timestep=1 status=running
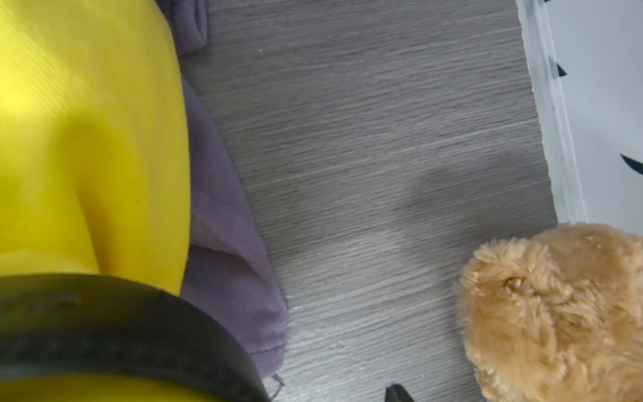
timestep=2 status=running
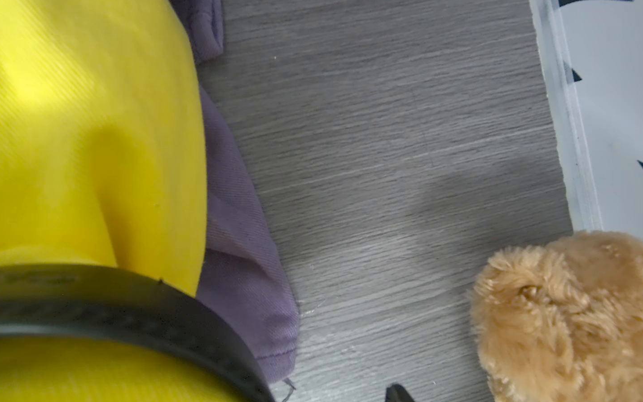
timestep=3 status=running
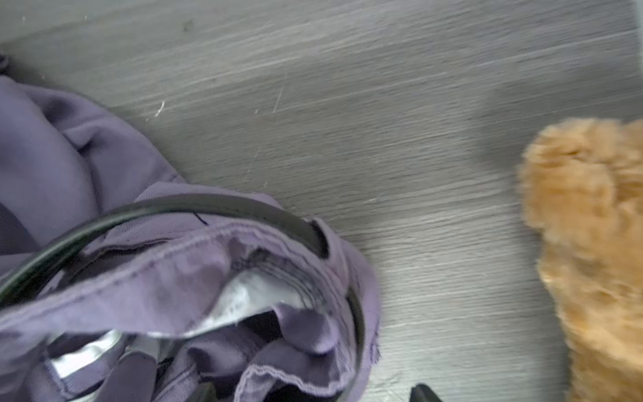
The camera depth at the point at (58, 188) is 213 mm.
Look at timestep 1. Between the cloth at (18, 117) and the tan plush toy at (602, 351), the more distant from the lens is the tan plush toy.
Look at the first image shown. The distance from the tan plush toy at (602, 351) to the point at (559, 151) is 142 mm.
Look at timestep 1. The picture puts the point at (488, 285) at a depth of 131 mm.
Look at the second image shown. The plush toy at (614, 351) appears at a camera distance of 112 mm.
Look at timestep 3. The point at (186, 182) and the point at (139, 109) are 67 mm apart.
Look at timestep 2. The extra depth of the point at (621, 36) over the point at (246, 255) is 52 mm.
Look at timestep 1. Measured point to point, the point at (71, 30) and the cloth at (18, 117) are 29 mm apart.
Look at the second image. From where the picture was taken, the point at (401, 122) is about 192 mm away.
